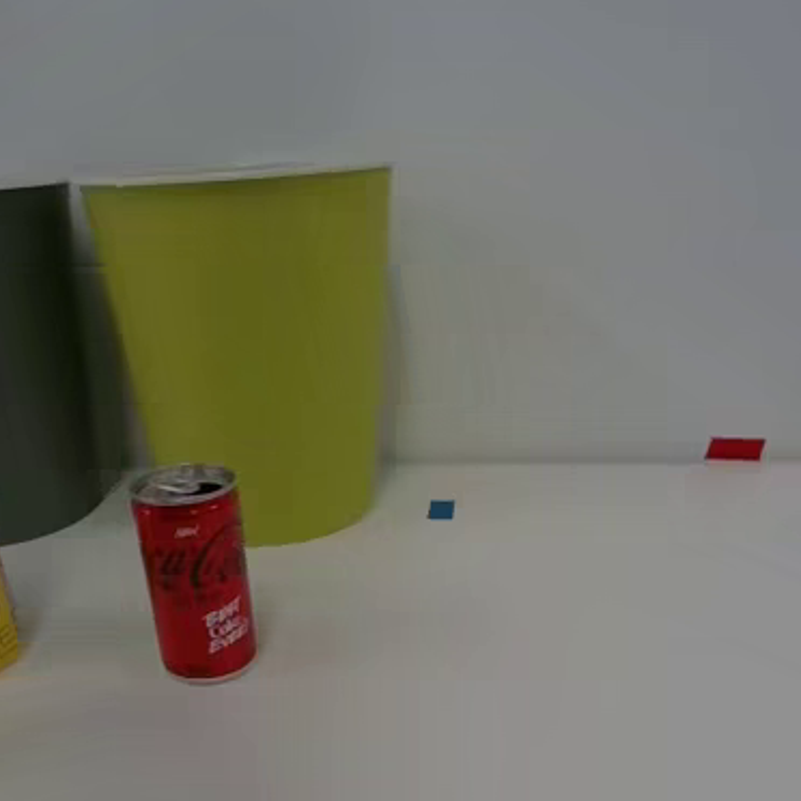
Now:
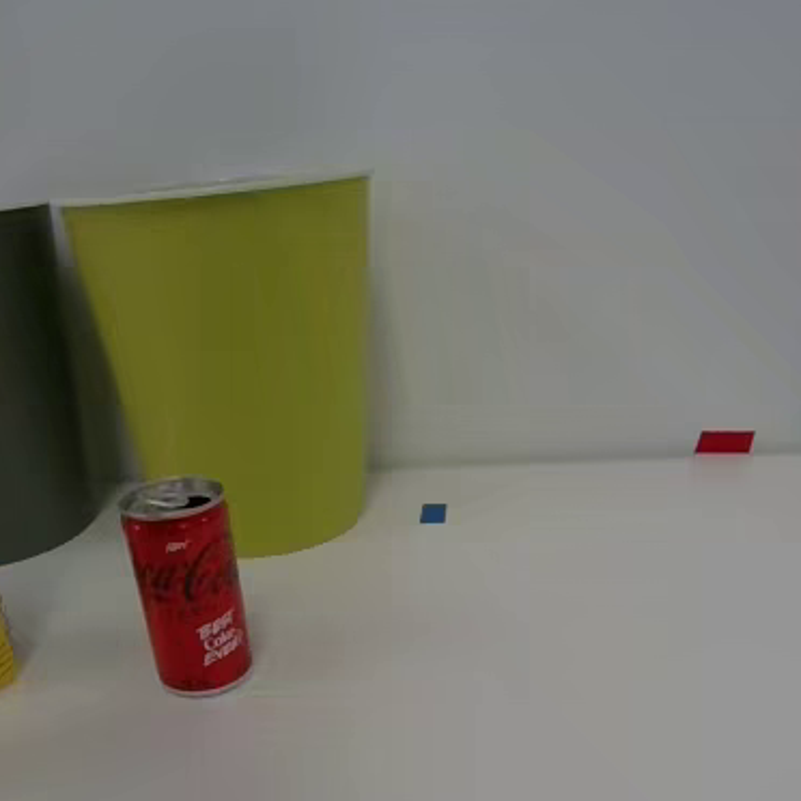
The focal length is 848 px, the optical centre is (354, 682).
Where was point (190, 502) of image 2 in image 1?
[201, 489]
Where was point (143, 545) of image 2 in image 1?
[152, 530]
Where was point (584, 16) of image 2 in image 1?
[614, 13]
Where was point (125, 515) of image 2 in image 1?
[136, 499]
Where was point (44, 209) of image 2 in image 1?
[62, 188]
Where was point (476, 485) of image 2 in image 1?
[486, 483]
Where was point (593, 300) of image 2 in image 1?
[610, 301]
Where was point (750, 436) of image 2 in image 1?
[760, 443]
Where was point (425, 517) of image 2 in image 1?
[433, 513]
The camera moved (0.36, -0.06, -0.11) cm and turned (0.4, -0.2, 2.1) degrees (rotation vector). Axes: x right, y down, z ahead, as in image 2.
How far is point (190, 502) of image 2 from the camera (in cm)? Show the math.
Match in image 1: (201, 489)
Lens distortion: small
Corrected for the turn = (201, 489) rotated by (-0.4, 0.2, -2.1) degrees = (197, 501)
Parallax in x = 197 - 190 = 7 px, too small to triangulate
Estimated depth ~ 41.4 cm
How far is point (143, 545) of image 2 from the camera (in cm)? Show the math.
Match in image 1: (152, 530)
Lens distortion: small
Corrected for the turn = (152, 530) rotated by (-0.4, 0.2, -2.1) degrees = (150, 544)
Parallax in x = 150 - 143 = 7 px, too small to triangulate
Estimated depth ~ 40.6 cm
